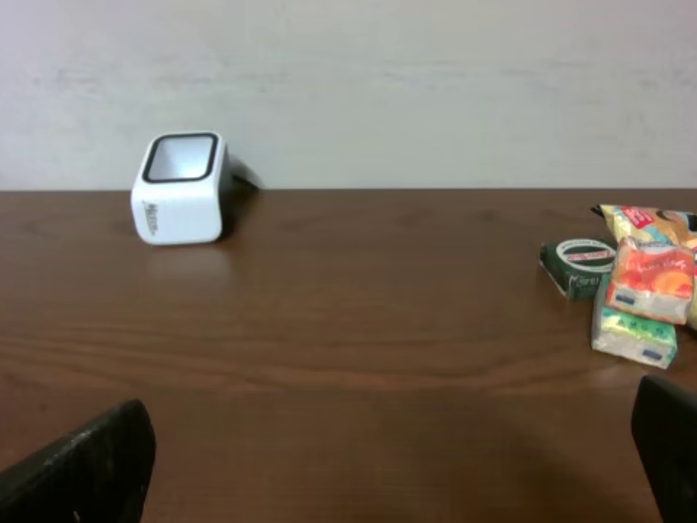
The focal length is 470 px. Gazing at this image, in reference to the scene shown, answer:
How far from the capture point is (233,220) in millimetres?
559

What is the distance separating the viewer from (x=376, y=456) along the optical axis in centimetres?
27.7

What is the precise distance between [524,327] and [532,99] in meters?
0.296

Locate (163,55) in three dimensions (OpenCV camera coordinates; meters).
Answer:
(-0.206, -0.230, 0.538)

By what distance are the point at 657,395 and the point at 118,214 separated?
0.602 metres

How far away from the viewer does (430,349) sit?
0.352 metres

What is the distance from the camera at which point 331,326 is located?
0.383 meters

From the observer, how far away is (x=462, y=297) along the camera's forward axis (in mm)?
406

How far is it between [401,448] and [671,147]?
513 millimetres

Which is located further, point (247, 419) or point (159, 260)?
point (159, 260)

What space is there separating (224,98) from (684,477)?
1.863ft

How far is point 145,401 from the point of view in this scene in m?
0.325

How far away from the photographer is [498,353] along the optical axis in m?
0.343

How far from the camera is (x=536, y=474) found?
10.21 inches

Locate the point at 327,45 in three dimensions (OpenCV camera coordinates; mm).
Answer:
(-22, -235, 514)

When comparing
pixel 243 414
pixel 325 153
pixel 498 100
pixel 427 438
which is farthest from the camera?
pixel 325 153

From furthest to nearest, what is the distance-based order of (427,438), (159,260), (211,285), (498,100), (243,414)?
1. (498,100)
2. (159,260)
3. (211,285)
4. (243,414)
5. (427,438)

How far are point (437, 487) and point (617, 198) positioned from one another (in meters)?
0.459

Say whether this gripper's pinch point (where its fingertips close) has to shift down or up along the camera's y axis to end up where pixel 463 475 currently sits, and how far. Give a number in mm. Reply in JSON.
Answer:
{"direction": "down", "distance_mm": 87}

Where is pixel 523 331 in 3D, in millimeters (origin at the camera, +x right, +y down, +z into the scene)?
(138, 55, 362)

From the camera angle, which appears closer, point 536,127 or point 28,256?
point 28,256

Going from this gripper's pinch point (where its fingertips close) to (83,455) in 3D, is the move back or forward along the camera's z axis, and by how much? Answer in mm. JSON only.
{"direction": "back", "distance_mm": 21}

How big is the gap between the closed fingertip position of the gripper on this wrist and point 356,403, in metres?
0.226

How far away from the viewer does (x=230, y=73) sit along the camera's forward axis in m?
0.540

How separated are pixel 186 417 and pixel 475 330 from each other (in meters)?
0.217

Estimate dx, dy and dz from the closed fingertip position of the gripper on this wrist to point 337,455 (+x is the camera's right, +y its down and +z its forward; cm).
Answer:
(-1.2, 8.1, 18.6)

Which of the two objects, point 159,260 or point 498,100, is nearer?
point 159,260
